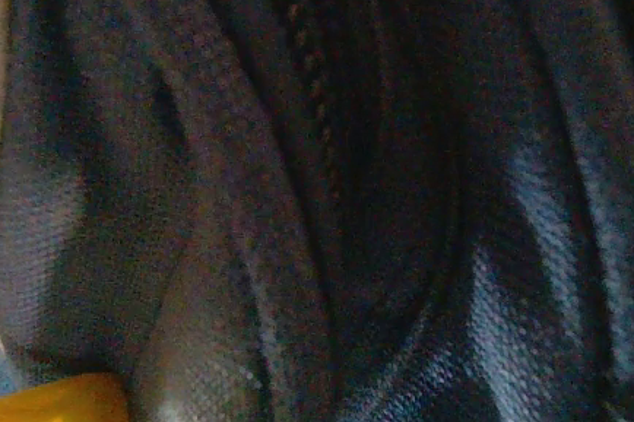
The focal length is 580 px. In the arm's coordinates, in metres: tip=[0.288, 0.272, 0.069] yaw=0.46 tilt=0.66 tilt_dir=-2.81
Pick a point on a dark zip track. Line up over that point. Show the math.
Dark zip track: pixel (273, 5)
Going straight down, the gripper lands at: (351, 398)
Error right in the image ≈ -0.006 m
Error up in the image ≈ 0.061 m
Image right, in the arm's axes = (cos(yaw), sin(yaw)) = (cos(0.46), sin(0.46)) = (0.896, 0.444)
Image up, in the arm's axes = (-sin(yaw), cos(yaw)) = (-0.444, 0.896)
Move = error right * image right + error up * image up = -0.006 * (0.896, 0.444) + 0.061 * (-0.444, 0.896) = (-0.032, 0.052) m
Target = tip + move = (0.288, 0.272) + (-0.032, 0.052) = (0.256, 0.324) m
Length of the move = sqrt((-0.032)^2 + 0.052^2) = 0.061 m
Lined up already (within 0.02 m)? 0.061 >= 0.02, so no
